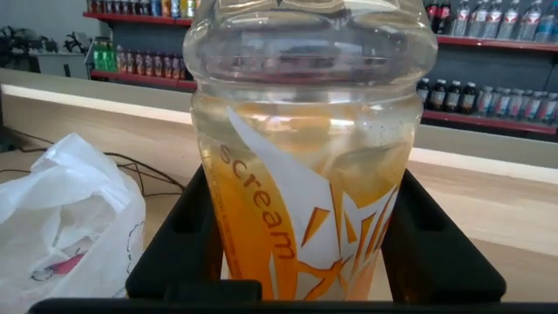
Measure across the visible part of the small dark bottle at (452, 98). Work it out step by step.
True size ≈ 18.2 cm
Opposite edges: (449, 112), (456, 81)
Apparent size = sqrt((456 - 449)^2 + (112 - 81)^2) = 32 px
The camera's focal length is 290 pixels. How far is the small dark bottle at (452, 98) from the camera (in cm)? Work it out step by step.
Distance = focal length * true size / apparent size = 290 * 18.2 / 32 = 164.9 cm
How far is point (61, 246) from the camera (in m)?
0.386
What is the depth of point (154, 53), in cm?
203.2
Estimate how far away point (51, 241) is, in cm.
38.9
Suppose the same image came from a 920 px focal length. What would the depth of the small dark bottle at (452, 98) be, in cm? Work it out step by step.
Distance = focal length * true size / apparent size = 920 * 18.2 / 32 = 523.2 cm
